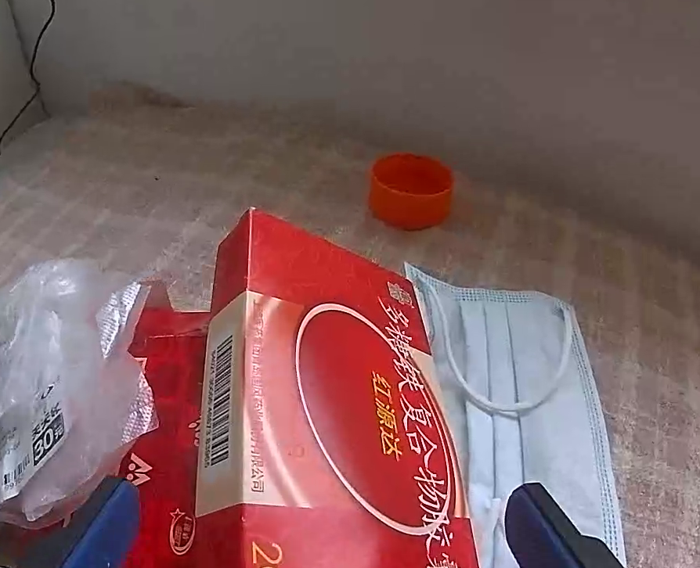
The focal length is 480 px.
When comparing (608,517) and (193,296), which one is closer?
(608,517)

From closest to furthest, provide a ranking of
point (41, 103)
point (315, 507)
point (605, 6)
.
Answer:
point (315, 507), point (605, 6), point (41, 103)

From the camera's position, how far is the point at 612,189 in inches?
10.66

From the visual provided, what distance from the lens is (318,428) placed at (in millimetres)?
115

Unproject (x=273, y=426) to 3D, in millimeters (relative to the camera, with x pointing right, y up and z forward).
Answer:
(-18, -34, 109)

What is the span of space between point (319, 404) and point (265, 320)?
28mm

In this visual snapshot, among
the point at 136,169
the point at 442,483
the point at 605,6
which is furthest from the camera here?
the point at 136,169

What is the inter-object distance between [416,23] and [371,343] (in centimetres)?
21.6

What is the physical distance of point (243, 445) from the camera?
0.336ft

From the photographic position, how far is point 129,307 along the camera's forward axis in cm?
13.7

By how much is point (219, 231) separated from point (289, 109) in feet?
0.452

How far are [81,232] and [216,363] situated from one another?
203 mm

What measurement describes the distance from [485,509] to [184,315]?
132 millimetres

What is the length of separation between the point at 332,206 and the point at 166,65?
224mm

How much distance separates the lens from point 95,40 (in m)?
0.368

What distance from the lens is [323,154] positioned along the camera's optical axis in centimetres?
31.4

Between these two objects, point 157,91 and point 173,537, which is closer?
point 173,537

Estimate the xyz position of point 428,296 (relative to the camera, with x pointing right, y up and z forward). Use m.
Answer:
(0.034, -0.005, 0.206)

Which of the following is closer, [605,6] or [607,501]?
[607,501]

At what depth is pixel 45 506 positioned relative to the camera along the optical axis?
11.0 centimetres

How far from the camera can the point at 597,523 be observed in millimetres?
140

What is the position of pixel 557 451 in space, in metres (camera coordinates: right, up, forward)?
(0.080, -0.061, 0.162)

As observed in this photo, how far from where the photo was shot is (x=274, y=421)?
11.1cm
